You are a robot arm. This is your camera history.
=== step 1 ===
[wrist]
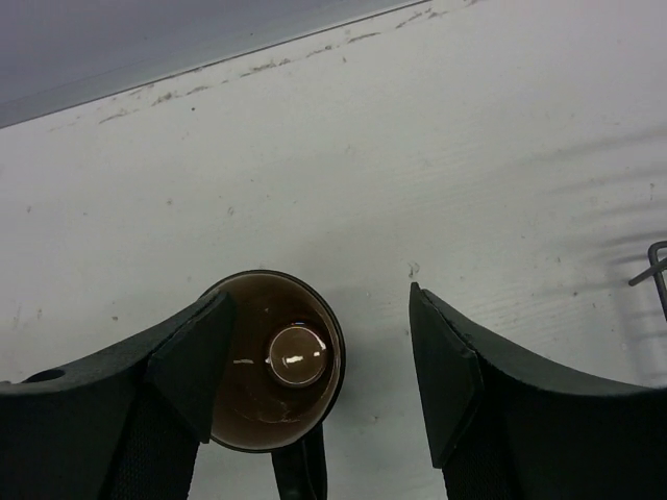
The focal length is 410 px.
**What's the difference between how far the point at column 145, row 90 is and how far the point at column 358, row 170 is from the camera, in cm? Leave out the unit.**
4.0

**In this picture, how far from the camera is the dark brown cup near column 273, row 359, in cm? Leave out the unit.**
21.5

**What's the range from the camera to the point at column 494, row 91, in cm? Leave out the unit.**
25.1

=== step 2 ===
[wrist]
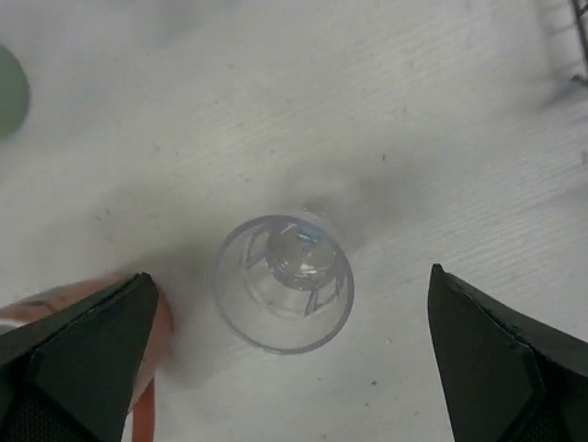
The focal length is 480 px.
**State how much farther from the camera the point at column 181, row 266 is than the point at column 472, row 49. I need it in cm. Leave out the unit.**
5.7

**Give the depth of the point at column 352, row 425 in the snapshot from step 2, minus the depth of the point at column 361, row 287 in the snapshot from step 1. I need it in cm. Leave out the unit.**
5.7

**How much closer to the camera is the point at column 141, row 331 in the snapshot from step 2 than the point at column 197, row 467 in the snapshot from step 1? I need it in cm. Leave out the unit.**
8.9

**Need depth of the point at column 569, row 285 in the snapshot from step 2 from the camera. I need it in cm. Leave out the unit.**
24.7

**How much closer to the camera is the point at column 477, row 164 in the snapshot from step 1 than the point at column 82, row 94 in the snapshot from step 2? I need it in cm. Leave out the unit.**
3.9

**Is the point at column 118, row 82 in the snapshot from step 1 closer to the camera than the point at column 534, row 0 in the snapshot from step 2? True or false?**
False.

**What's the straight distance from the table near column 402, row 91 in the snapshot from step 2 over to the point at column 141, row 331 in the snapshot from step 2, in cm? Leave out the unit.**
17.8

